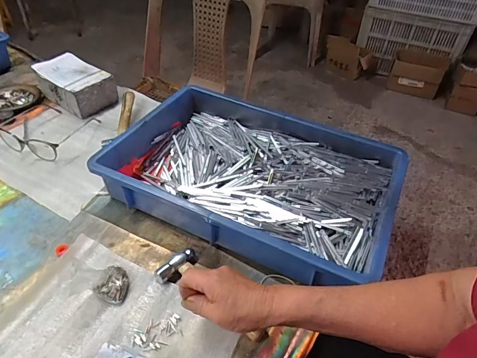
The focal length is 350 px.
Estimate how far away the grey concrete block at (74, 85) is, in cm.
77.4
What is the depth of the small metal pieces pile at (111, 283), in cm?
46.1
